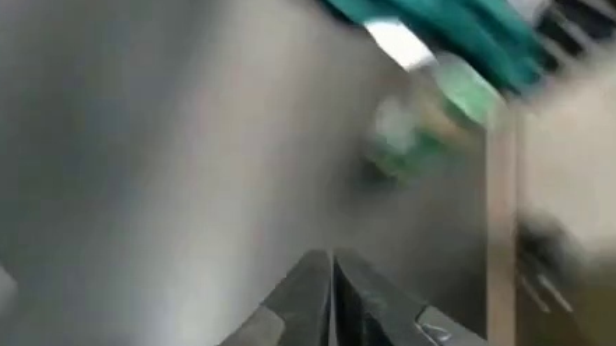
<question>The spot at (426, 211) is how far from the camera?
1) 0.773 m 2) 0.420 m</question>
<answer>2) 0.420 m</answer>
<question>From this vantage point, how far off is the spot at (504, 214)?
1) 0.994 m 2) 0.455 m</question>
<answer>2) 0.455 m</answer>
<question>How far back from the lens is the spot at (144, 74)?
1) 0.359 m 2) 0.203 m</question>
<answer>1) 0.359 m</answer>
<question>How much larger is the depth of the spot at (453, 177) than that of the spot at (440, 148)?
1) 0.043 m 2) 0.156 m 3) 0.023 m 4) 0.082 m</question>
<answer>4) 0.082 m</answer>
<question>does the camera sit more than 0.57 m from the spot at (260, 156)
1) Yes 2) No</question>
<answer>2) No</answer>
<question>What depth would a depth sensor at the camera report for the spot at (24, 10)?
1) 0.340 m 2) 0.655 m</question>
<answer>1) 0.340 m</answer>
